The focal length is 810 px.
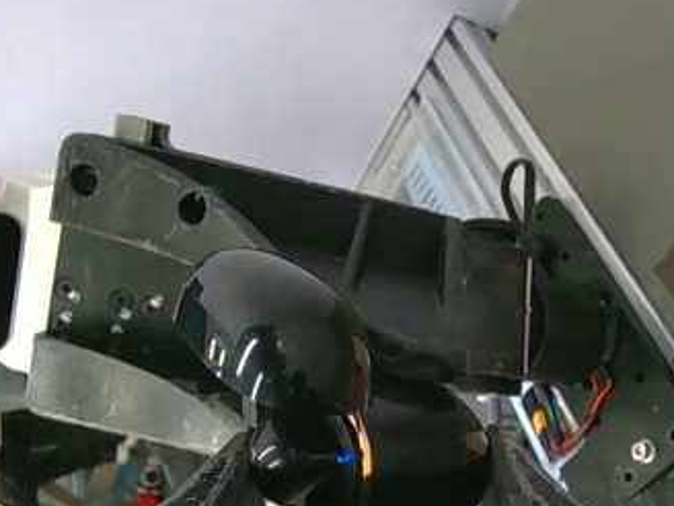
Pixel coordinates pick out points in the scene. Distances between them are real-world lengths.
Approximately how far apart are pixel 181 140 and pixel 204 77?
2.48 inches

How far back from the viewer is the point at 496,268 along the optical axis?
0.399 metres

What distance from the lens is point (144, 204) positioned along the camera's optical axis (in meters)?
0.196

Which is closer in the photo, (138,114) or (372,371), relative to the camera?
(372,371)

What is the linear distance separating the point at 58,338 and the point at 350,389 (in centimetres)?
12.0

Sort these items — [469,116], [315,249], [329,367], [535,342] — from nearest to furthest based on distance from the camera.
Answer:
[329,367], [315,249], [535,342], [469,116]

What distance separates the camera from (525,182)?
546 mm

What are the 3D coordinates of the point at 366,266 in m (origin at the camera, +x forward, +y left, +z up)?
(0.197, -0.007, -0.004)

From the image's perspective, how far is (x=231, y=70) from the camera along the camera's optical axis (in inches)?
26.11

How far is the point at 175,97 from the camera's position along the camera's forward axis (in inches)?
26.30

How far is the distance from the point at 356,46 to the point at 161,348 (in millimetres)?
505

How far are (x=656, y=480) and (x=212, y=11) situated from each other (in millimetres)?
451

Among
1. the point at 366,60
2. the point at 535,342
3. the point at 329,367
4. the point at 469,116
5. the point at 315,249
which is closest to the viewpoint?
the point at 329,367

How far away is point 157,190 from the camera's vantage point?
194mm

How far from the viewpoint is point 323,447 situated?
120 millimetres

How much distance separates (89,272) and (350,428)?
0.394ft

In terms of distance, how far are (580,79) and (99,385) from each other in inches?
16.80

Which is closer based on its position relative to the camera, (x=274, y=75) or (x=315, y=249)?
(x=315, y=249)

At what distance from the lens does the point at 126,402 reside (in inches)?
7.91

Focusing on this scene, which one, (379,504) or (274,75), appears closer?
(379,504)

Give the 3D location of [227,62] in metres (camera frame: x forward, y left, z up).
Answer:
(0.658, 0.085, 0.147)

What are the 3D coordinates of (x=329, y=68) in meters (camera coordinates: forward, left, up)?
(0.683, 0.005, 0.149)

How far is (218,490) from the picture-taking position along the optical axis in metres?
0.107
